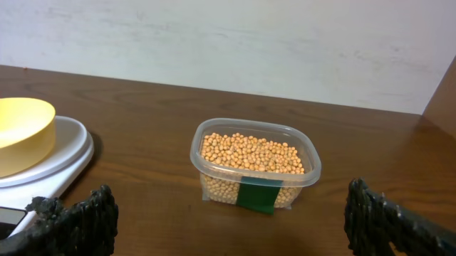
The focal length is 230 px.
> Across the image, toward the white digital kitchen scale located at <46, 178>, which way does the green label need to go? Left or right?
left
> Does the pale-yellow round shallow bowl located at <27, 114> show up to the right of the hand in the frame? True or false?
false
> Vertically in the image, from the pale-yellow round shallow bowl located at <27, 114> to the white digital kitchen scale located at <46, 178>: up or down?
down
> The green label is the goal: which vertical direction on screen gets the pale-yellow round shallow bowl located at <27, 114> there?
down
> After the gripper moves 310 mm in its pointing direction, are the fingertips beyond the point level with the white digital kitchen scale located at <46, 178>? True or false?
true
